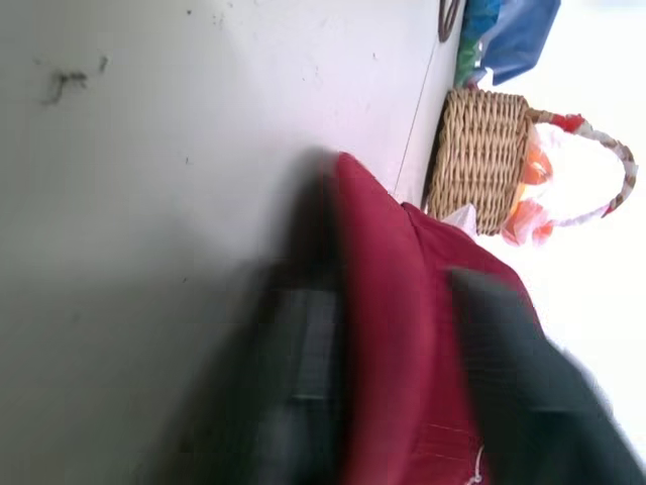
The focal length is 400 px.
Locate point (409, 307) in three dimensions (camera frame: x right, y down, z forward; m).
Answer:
(0.021, 0.015, 0.091)

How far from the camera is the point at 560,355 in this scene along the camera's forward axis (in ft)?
0.221

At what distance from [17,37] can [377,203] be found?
7.6cm

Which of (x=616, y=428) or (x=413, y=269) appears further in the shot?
(x=413, y=269)

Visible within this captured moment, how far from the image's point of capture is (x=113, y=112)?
5.7cm

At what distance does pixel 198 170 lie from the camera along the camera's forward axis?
70 millimetres

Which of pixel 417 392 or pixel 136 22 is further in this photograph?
pixel 417 392

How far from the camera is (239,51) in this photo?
0.072 m

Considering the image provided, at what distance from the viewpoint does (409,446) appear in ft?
0.266

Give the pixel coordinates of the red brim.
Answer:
(389, 333)

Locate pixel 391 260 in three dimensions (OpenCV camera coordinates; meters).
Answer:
(0.017, 0.004, 0.095)

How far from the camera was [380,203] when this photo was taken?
0.103 metres

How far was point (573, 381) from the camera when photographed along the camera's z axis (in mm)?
63

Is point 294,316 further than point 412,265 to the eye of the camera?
No

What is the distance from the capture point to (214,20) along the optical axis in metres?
0.066

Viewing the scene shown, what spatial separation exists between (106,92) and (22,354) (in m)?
0.039

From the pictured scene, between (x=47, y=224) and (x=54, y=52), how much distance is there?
23 mm
